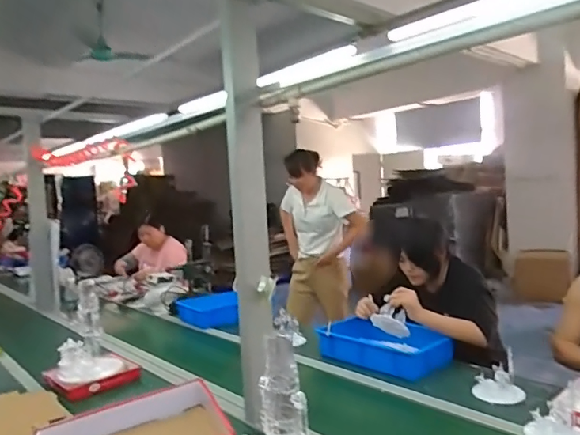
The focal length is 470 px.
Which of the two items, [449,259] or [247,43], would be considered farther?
[449,259]

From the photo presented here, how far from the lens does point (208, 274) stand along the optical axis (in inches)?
100.31

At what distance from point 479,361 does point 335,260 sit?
1326 millimetres

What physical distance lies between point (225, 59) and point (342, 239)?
1.844 metres

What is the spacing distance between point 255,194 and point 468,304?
0.950 metres

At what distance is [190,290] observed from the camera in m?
2.553

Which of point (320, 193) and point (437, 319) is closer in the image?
point (437, 319)

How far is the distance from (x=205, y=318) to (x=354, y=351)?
0.869m

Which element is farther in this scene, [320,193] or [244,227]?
[320,193]

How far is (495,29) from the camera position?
2.552 ft

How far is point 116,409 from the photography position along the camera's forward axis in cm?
69.1

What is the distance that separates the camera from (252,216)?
1.210m

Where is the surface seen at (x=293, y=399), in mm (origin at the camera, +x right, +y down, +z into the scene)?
(6, 316, 824)

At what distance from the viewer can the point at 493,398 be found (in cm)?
127.4

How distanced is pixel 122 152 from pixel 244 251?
97.0cm

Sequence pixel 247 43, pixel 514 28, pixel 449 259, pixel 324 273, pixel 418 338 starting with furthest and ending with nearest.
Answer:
1. pixel 324 273
2. pixel 449 259
3. pixel 418 338
4. pixel 247 43
5. pixel 514 28

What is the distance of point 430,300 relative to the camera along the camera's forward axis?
175.3cm

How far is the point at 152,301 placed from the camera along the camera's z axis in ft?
8.433

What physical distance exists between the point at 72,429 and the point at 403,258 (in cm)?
133.3

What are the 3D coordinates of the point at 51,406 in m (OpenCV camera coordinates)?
(-0.739, 0.584, 1.466)

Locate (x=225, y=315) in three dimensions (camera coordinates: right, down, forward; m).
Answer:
(-0.305, 0.459, 2.227)

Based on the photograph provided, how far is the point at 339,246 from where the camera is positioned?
2855 mm

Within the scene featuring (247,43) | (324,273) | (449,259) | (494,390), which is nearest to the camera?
(247,43)
